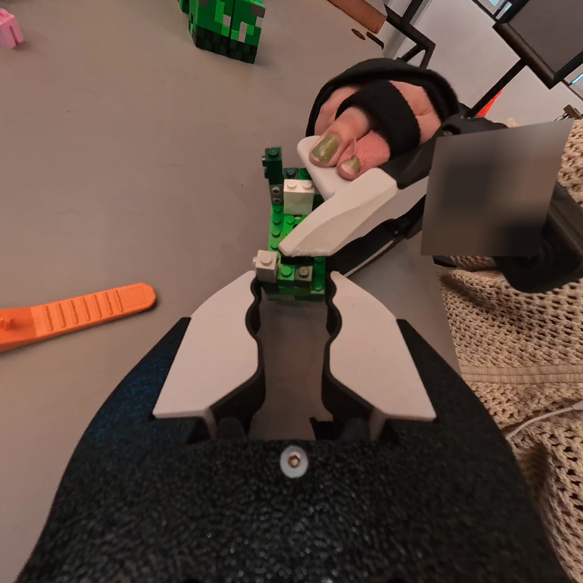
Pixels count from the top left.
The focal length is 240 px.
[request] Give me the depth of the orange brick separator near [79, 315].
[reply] Estimated at 11.6cm.
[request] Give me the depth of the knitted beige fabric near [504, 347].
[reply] Estimated at 25.1cm.
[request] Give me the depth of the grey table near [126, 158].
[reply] Estimated at 17.0cm.
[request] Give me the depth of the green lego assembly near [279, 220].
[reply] Estimated at 14.2cm.
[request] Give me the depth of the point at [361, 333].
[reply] Estimated at 8.7cm.
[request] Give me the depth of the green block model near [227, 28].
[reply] Estimated at 25.3cm.
